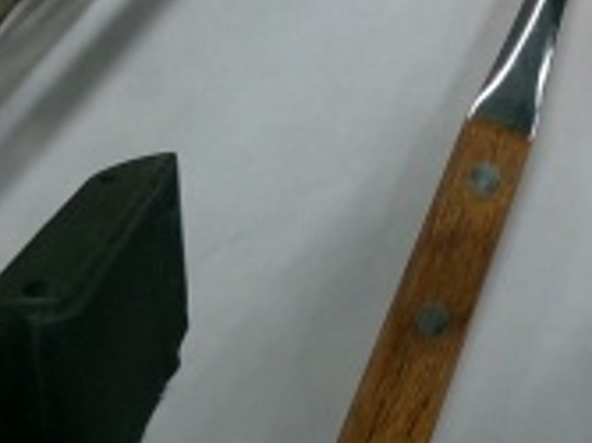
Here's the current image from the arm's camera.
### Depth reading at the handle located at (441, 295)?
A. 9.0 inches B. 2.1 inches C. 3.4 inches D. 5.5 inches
D

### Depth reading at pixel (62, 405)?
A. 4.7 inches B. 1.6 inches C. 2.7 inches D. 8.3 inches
C

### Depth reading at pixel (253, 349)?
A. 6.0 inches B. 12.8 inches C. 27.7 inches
A

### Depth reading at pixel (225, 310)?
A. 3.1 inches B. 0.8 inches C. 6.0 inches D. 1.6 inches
C

